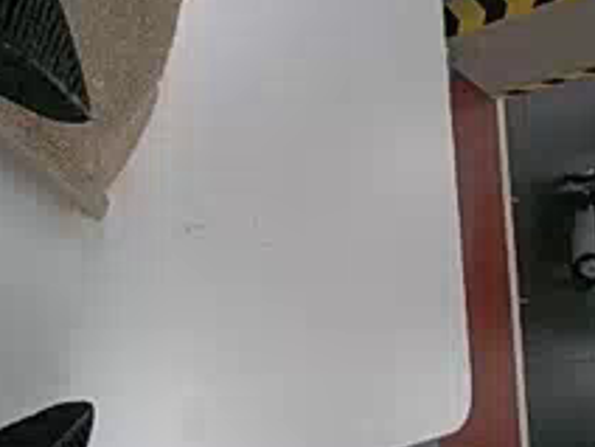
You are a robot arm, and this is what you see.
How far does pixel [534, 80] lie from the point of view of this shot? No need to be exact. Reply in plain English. Measured from the camera, pixel [534, 80] is 2.8 meters away.
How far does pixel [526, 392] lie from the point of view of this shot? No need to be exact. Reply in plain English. Measured from the camera, pixel [526, 392] is 2.9 meters away.
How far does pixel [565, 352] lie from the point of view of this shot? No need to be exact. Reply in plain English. Measured from the camera, pixel [565, 352] is 3.5 meters away.
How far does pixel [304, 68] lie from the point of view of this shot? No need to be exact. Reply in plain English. Measured from the camera, pixel [304, 68] is 0.4 meters away.
